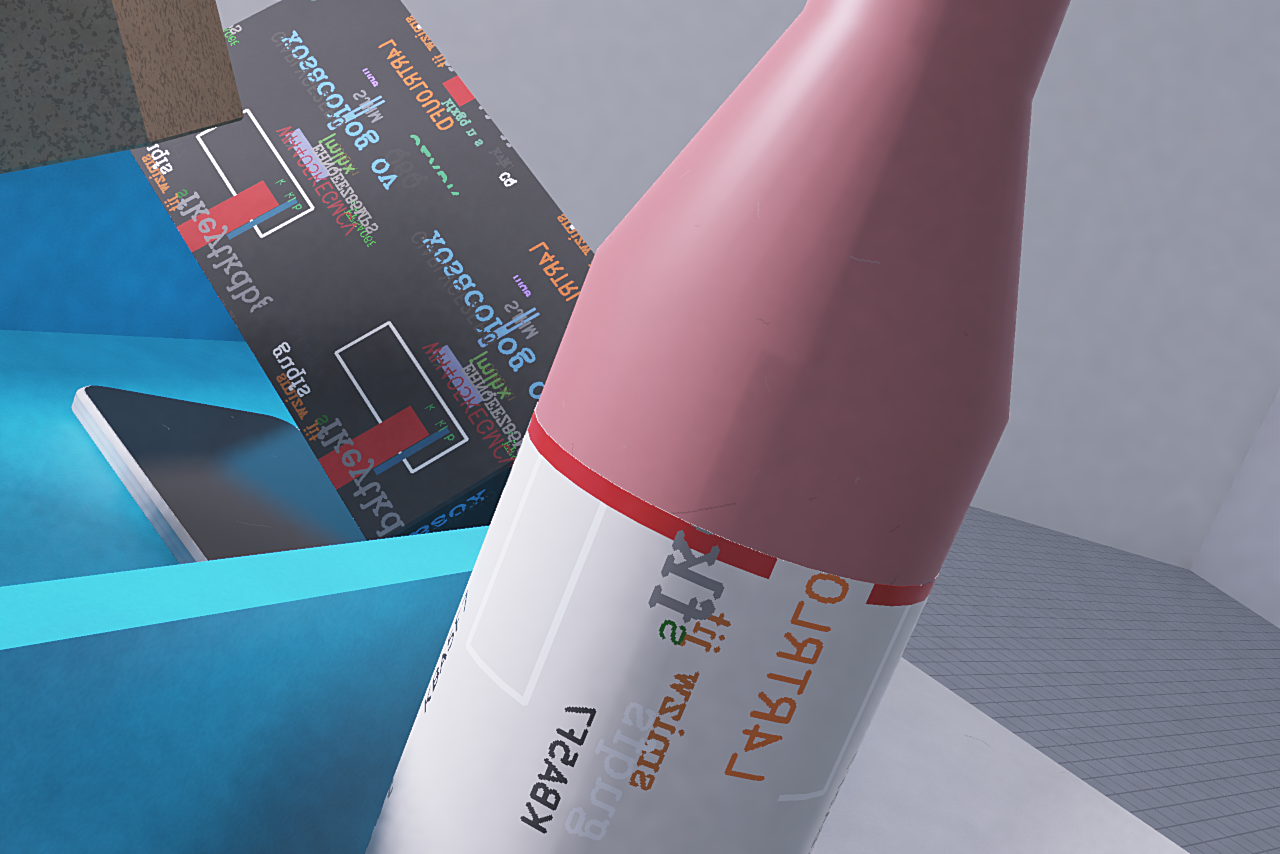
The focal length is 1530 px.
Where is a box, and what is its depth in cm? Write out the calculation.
Location: (378, 257)
Opposite edges: (248, 343), (530, 172)
Size in the image = √((530 − 248)² + (343 − 172)²) = 330 px
Physical size ≈ 9.0 cm
Distance = focal length × physical size / size in the image = 1530 × 9.0 / 330 = 41.7 cm
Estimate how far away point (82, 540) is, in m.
0.386
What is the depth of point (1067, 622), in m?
3.570
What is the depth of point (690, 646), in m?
0.186
